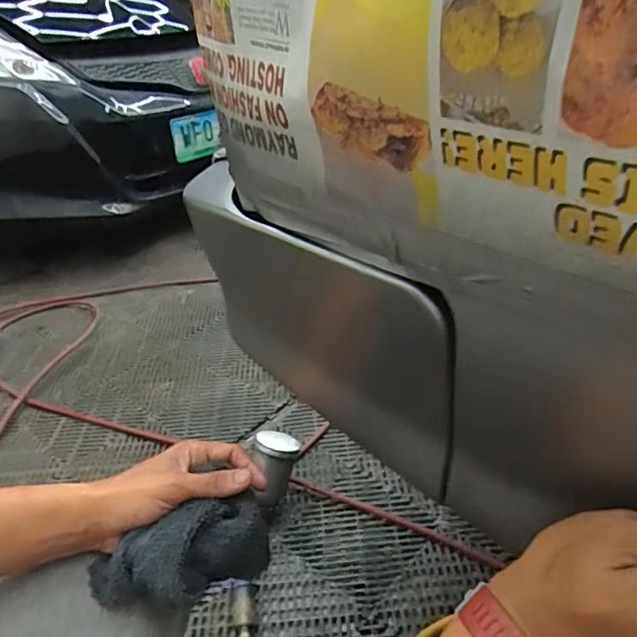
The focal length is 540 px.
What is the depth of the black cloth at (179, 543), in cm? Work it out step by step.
Opposite edges: (92, 595), (265, 519)
Real size ≈ 15.1 cm
Apparent size = √((265 - 92)² + (595 - 519)²) = 189 px
Distance = focal length × real size / apparent size = 540 × 15.1 / 189 = 43.1 cm
